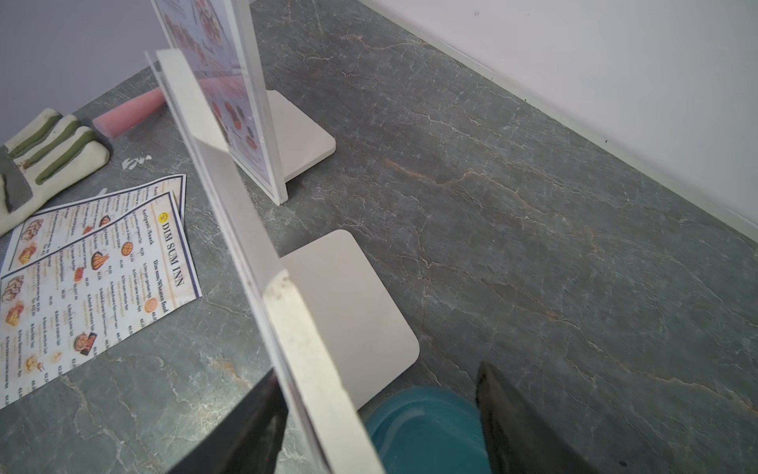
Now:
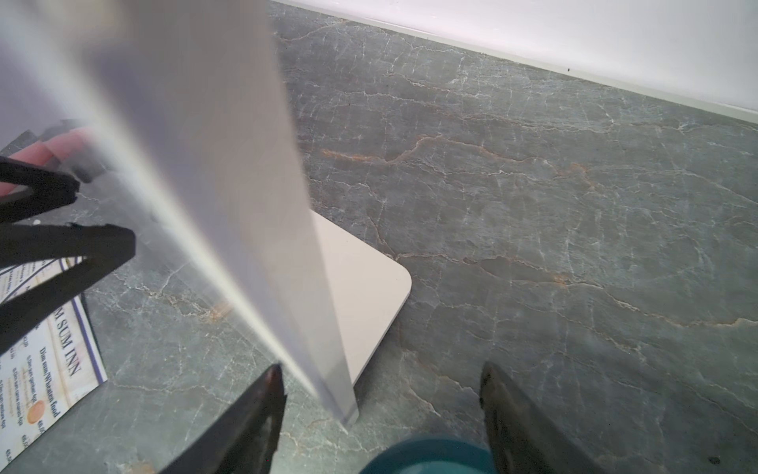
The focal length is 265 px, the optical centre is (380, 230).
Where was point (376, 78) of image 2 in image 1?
[441, 106]
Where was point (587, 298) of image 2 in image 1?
[567, 333]
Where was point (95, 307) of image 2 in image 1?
[194, 239]
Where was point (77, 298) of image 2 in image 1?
[181, 228]
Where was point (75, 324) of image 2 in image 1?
[180, 248]
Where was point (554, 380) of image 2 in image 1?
[527, 383]
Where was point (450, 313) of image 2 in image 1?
[462, 317]
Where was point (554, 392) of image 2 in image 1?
[524, 391]
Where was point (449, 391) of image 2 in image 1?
[450, 370]
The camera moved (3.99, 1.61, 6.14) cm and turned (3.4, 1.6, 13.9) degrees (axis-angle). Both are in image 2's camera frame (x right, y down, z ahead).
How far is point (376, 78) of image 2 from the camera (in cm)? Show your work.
Same point in image 1: (441, 106)
Lens distortion: small, but non-square pixels can throw off triangulation
Depth ≈ 30.9 cm
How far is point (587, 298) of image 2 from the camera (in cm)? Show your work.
Same point in image 1: (567, 333)
Lens distortion: small
Without the rotation = (567, 333) rotated by (-3.4, -1.6, -13.9) degrees = (581, 301)
Parallax in x = 581 - 587 = -6 px, too small to triangulate
Depth ≈ 18.8 cm
